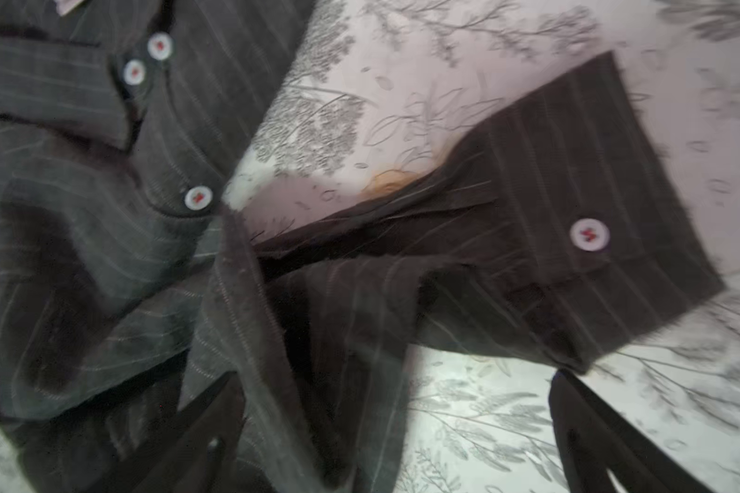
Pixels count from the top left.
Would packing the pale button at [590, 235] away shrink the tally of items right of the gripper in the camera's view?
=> yes
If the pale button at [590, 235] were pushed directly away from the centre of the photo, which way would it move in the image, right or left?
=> right
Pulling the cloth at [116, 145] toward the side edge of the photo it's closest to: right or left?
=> left
